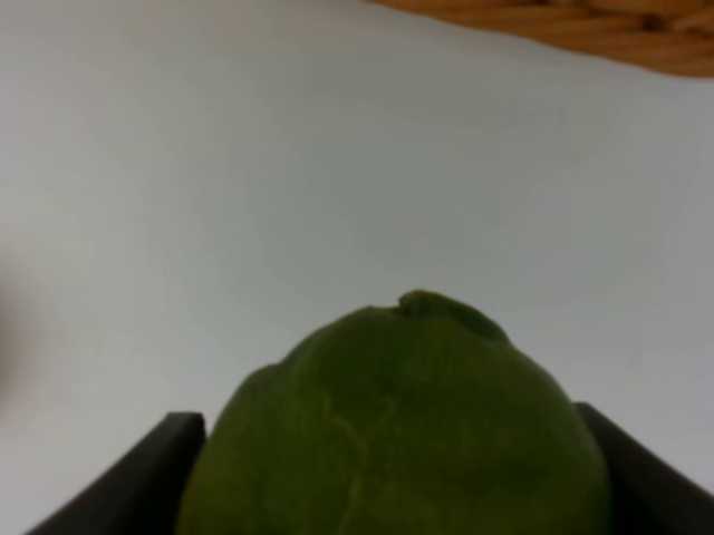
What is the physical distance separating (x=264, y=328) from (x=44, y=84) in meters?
0.111

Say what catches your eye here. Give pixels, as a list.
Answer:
- green round fruit [396, 436]

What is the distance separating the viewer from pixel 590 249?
9.80 inches

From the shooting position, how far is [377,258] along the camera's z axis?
0.244 m

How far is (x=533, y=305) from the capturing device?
0.821 ft

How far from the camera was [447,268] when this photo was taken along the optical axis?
0.808ft

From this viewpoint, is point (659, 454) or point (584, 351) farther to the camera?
point (584, 351)

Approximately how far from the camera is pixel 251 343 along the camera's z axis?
245 mm

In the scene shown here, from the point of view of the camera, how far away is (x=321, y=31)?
232 millimetres

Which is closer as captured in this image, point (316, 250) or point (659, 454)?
point (659, 454)

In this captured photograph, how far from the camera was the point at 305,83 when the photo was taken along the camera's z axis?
234mm

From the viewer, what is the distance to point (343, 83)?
9.24 inches

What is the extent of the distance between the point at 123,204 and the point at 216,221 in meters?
0.032

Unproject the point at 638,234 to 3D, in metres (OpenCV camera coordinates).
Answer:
(0.104, -0.014, 0.249)

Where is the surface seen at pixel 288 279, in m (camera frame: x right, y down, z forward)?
(-0.024, 0.003, 0.243)

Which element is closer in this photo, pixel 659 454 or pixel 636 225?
pixel 659 454

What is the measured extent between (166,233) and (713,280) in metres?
0.201
